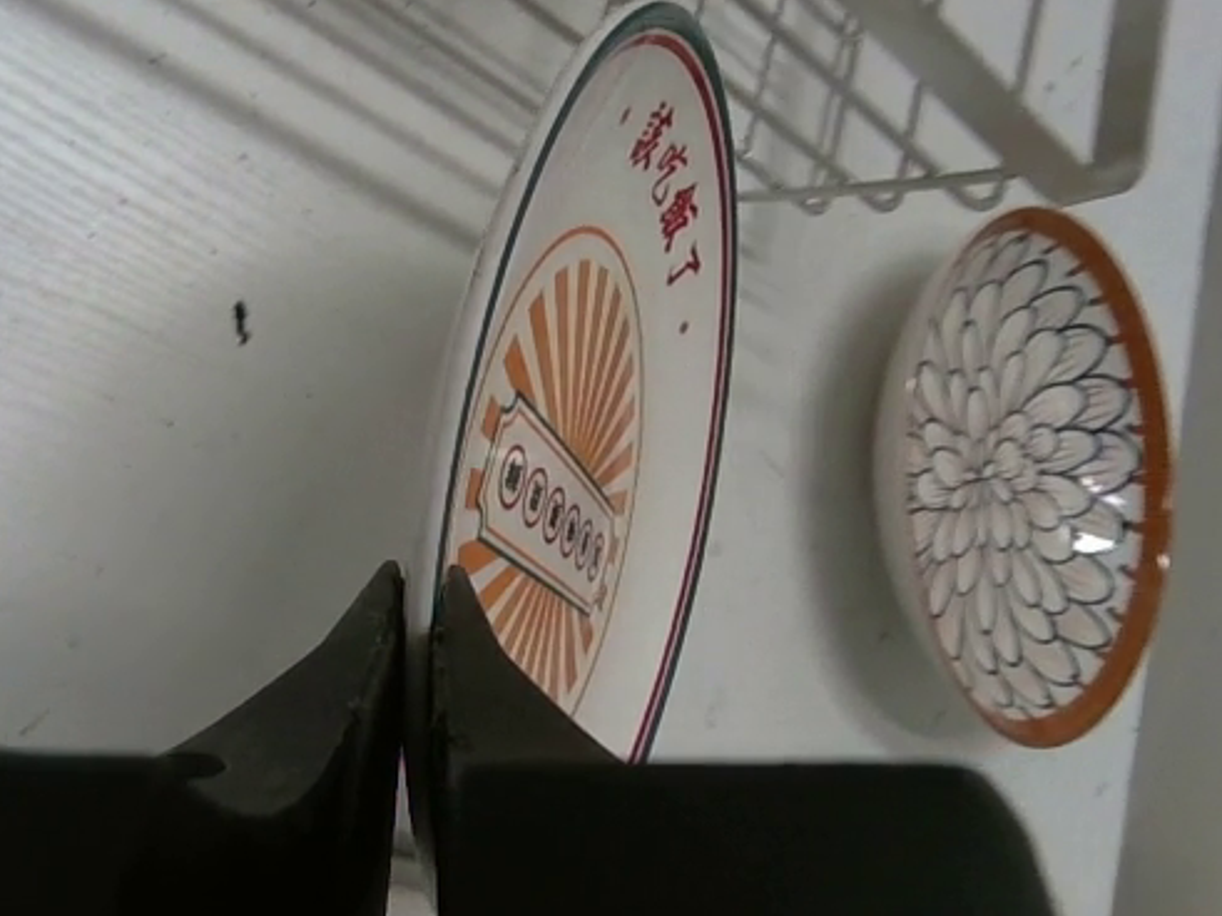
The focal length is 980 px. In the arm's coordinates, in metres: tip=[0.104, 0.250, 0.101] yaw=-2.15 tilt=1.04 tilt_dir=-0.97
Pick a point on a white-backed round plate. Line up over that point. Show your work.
White-backed round plate: at (591, 357)
Spot straight below the gripper: (228, 565)
Gap right in the picture ≈ 0.050 m
Gap up in the picture ≈ 0.044 m
Picture right, in the arm's axes = (cos(yaw), sin(yaw)) = (cos(-2.15), sin(-2.15)) = (-0.547, -0.837)
Picture up, in the arm's axes = (-sin(yaw), cos(yaw)) = (0.837, -0.547)
Move = gap right × picture right + gap up × picture up = 0.050 × (-0.547, -0.837) + 0.044 × (0.837, -0.547) = (0.009, -0.066) m
New position = tip + move = (0.104, 0.250) + (0.009, -0.066) = (0.113, 0.184) m
Distance to move = √(0.009² + (-0.066)²) = 0.067 m
Lined up already (within 0.02 m)? 0.067 ≥ 0.02, so no
